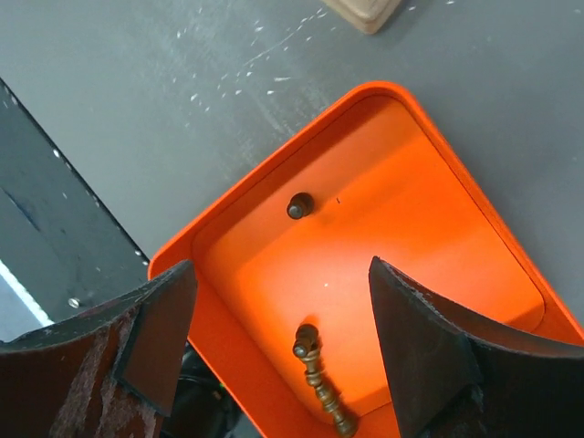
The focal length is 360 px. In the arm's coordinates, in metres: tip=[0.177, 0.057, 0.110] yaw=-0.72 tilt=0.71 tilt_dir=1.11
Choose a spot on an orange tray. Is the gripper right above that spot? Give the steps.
Orange tray: at (429, 210)
Going straight down, the gripper lands at: (316, 225)
Offset right in the picture ≈ 0.072 m
Offset up in the picture ≈ 0.012 m
Picture right, in the arm's axes = (cos(yaw), sin(yaw)) = (cos(-0.72), sin(-0.72)) = (0.752, -0.659)
Picture up, in the arm's axes = (-sin(yaw), cos(yaw)) = (0.659, 0.752)
Move = offset right × picture right + offset up × picture up = 0.072 × (0.752, -0.659) + 0.012 × (0.659, 0.752) = (0.062, -0.038) m
New position = tip + move = (0.177, 0.057) + (0.062, -0.038) = (0.239, 0.019) m
Length of the move = √(0.062² + (-0.038)²) = 0.073 m
Lined up (within 0.02 m)? 0.073 ≥ 0.02, so no
